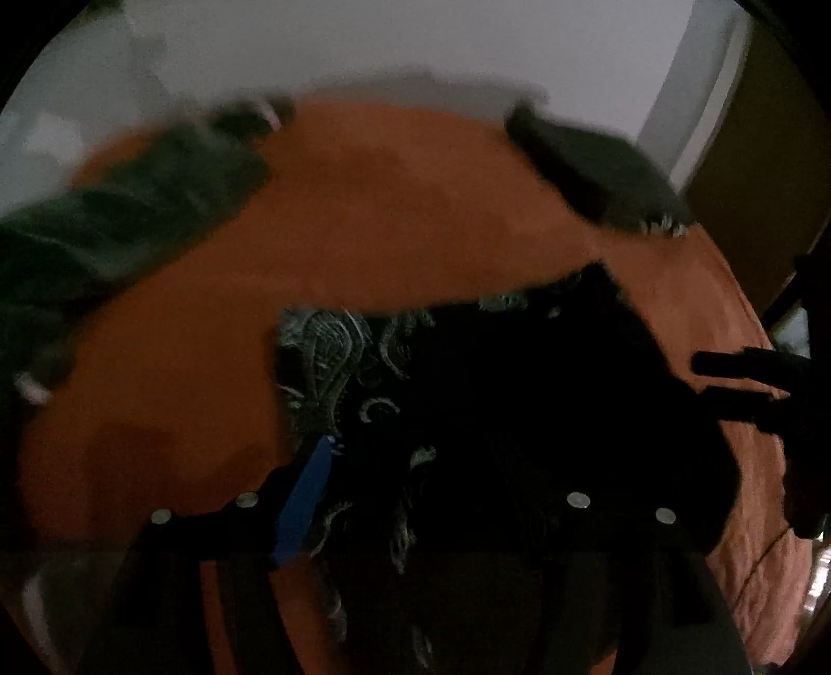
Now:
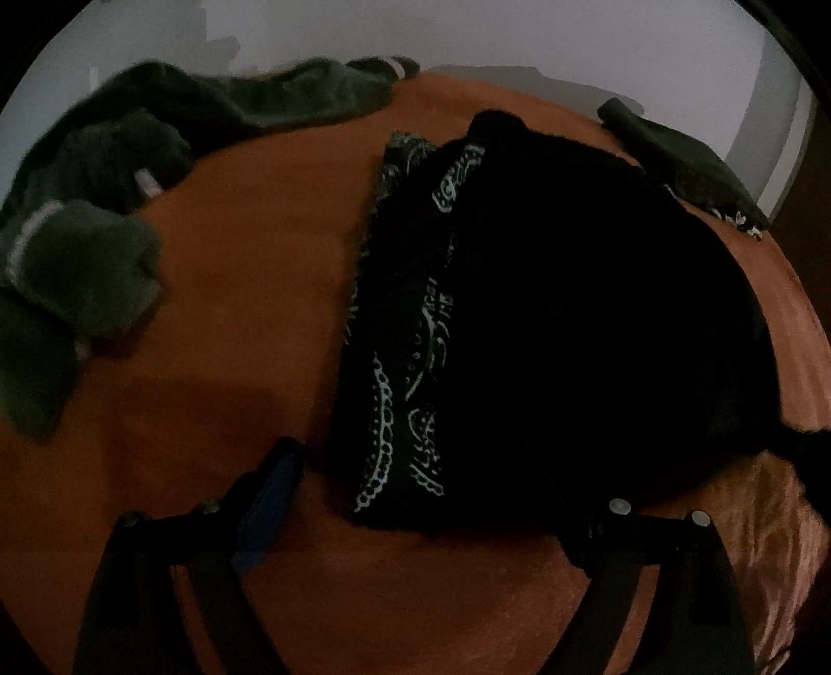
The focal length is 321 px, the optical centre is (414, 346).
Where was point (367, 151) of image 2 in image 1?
[254, 305]
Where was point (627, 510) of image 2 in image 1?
on the gripper
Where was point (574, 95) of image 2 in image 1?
[474, 100]
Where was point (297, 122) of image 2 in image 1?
[163, 256]
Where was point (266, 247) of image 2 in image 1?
hidden
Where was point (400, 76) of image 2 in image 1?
[275, 128]
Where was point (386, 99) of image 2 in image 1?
[263, 180]
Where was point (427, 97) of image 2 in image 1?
[311, 160]
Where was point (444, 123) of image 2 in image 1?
[336, 210]
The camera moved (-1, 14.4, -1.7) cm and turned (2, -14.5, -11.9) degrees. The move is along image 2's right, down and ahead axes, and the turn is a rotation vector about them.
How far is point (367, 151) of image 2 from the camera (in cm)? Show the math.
Match in image 1: (254, 305)
Lens distortion: too large to triangulate
Depth by eye: about 26.2 cm
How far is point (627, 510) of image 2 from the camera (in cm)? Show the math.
Match in image 1: it moves with the camera, so can't triangulate
Depth by eye: about 6.7 cm
